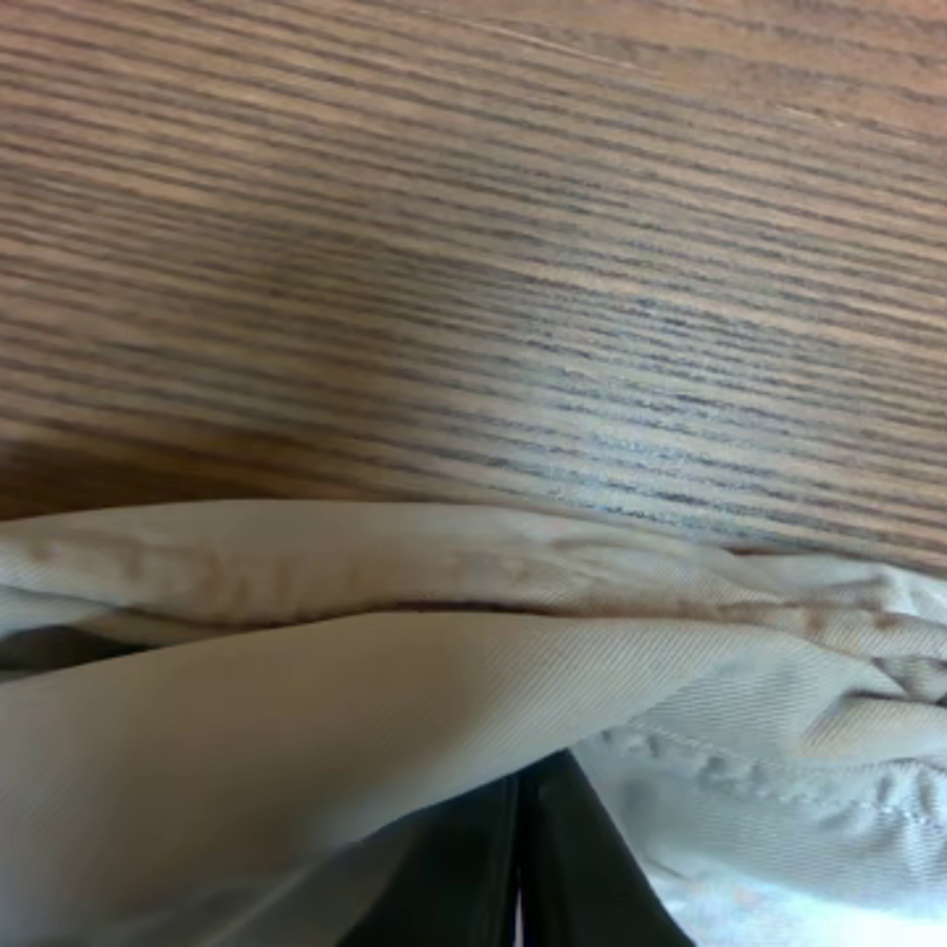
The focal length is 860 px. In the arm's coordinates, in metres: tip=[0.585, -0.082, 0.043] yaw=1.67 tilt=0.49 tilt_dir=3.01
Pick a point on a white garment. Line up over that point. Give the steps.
White garment: at (900, 758)
Where the gripper would land: (499, 722)
Error right in the image: about 0.064 m
Error up in the image: about -0.009 m
Image right, in the arm's axes = (cos(yaw), sin(yaw)) = (cos(1.67), sin(1.67)) = (-0.099, 0.995)
Image up, in the arm's axes = (-sin(yaw), cos(yaw)) = (-0.995, -0.099)
Move = error right * image right + error up * image up = 0.064 * (-0.099, 0.995) + (-0.009) * (-0.995, -0.099) = (0.003, 0.065) m
Goal = tip + move = (0.585, -0.082) + (0.003, 0.065) = (0.588, -0.017) m
Length of the move = sqrt(0.003^2 + 0.065^2) = 0.065 m
Lined up to begin with (within 0.02 m)? 0.065 >= 0.02, so no
